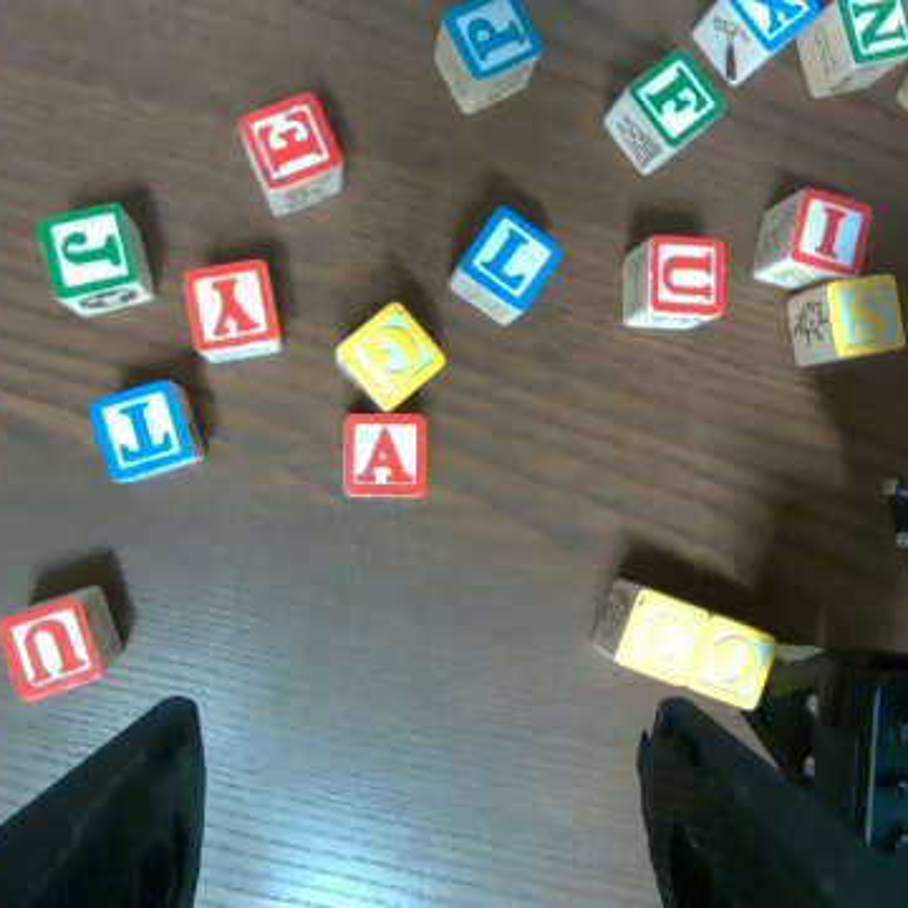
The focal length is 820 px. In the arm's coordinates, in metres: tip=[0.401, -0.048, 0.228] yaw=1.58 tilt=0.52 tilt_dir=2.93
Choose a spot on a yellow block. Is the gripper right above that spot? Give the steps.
Yellow block: at (392, 356)
Where the gripper would land: (337, 565)
Error right in the picture ~ 0.017 m
Error up in the picture ~ 0.080 m
Picture right, in the arm's axes = (cos(yaw), sin(yaw)) = (cos(1.58), sin(1.58)) = (-0.009, 1.000)
Picture up, in the arm's axes = (-sin(yaw), cos(yaw)) = (-1.000, -0.009)
Move = error right * picture right + error up * picture up = 0.017 * (-0.009, 1.000) + 0.080 * (-1.000, -0.009) = (-0.080, 0.016) m
Target = tip + move = (0.401, -0.048) + (-0.080, 0.016) = (0.321, -0.032) m
Length of the move = sqrt((-0.080)**2 + 0.016**2) = 0.082 m
Lined up (within 0.02 m)? 0.082 >= 0.02, so no
